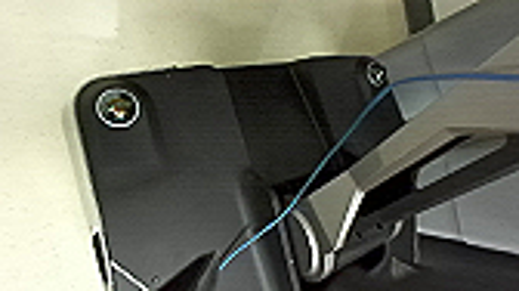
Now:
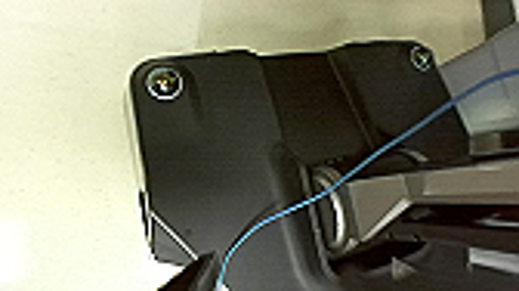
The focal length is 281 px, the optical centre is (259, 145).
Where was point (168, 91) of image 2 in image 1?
[123, 118]
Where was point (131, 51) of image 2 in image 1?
[64, 50]
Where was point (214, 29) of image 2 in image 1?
[164, 27]
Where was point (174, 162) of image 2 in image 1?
[134, 200]
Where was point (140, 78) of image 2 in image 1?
[89, 103]
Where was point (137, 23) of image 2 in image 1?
[70, 16]
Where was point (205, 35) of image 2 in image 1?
[154, 34]
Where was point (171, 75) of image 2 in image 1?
[126, 99]
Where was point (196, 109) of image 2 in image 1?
[156, 137]
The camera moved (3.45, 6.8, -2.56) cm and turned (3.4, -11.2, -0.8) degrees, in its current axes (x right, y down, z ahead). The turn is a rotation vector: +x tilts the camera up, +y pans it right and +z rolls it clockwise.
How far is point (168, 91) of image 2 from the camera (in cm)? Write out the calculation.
In image 1: (123, 118)
Lens distortion: small
Corrected for the turn = (123, 118) rotated by (-3.4, 11.2, 0.8) degrees = (186, 135)
Parallax in y = 135 - 91 = 44 px
Pixels from centre = 135 - 145 = -10 px
Depth = (focal length * move down - pixels from centre * move ahead) / parallax = (281 * 6.8 - (-10) * (-2.56)) / 44 = (1910.8 - 25.6) / 44 = 1885.2 / 44 = 42.8 cm
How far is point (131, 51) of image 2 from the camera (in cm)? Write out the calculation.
In image 1: (64, 50)
Lens distortion: small
Corrected for the turn = (64, 50) rotated by (-3.4, 11.2, 0.8) degrees = (140, 75)
Parallax in y = 75 - 51 = 24 px
Pixels from centre = 75 - 145 = -70 px
Depth = (focal length * move down - pixels from centre * move ahead) / parallax = (281 * 6.8 - (-70) * (-2.56)) / 24 = (1910.8 - 179.2) / 24 = 1731.6 / 24 = 72.1 cm
